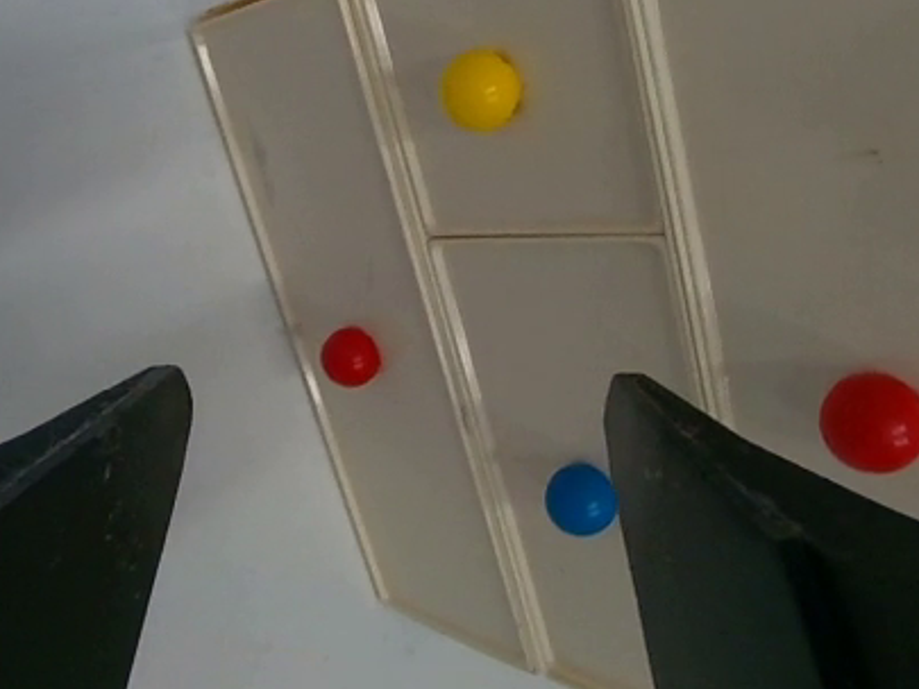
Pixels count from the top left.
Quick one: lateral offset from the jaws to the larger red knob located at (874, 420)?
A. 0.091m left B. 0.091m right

B

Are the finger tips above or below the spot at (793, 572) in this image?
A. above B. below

A

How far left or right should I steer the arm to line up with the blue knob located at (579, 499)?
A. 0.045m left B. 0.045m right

B

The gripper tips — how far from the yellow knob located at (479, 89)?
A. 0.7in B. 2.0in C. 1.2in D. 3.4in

D

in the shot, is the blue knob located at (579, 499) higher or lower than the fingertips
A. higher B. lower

B

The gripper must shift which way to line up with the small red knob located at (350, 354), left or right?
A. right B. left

B

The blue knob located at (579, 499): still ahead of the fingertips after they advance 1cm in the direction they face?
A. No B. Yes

B

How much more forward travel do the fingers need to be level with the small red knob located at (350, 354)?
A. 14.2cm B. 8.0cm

B

